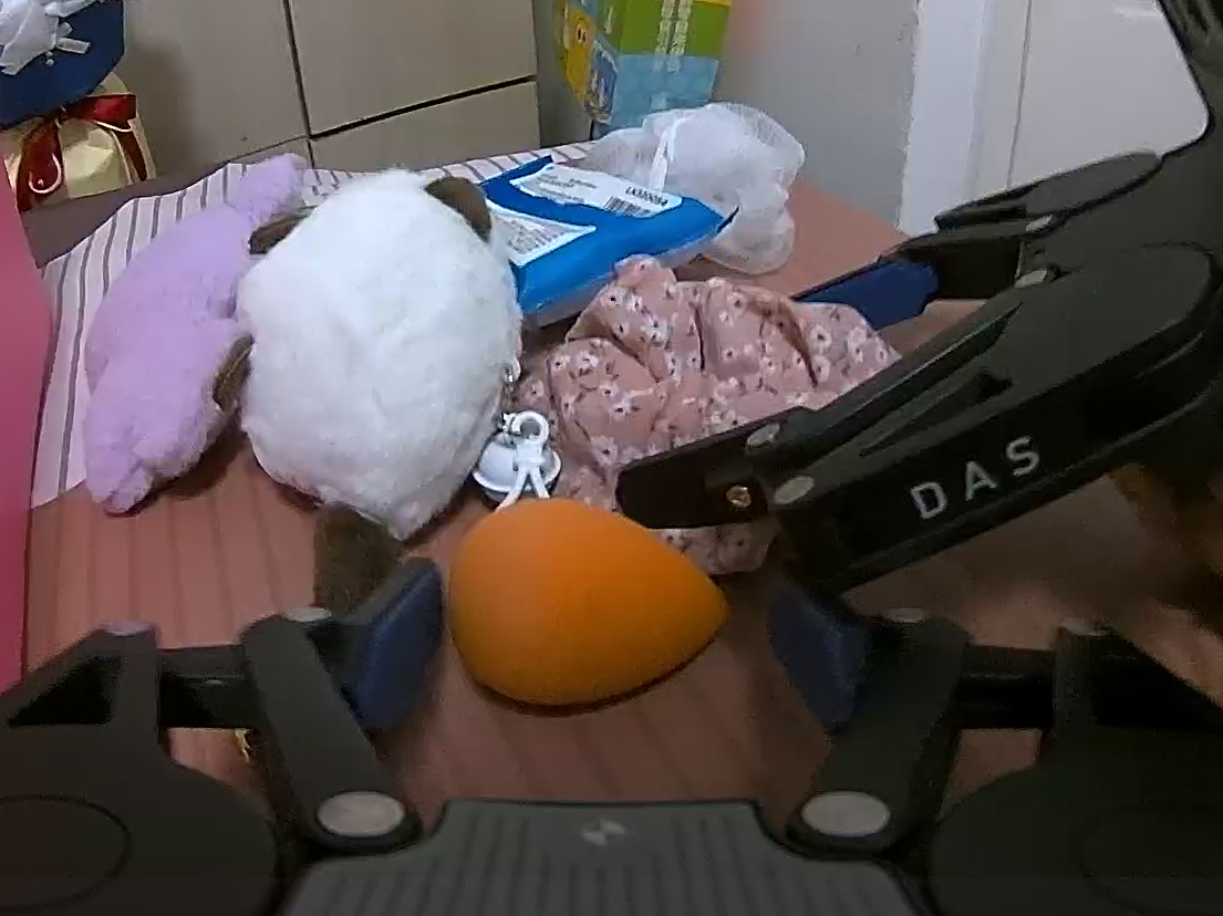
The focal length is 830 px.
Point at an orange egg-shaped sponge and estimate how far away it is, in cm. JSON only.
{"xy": [567, 601], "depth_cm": 14.2}
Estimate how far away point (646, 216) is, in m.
0.274
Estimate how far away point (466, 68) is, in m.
1.084
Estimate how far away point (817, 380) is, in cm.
19.7
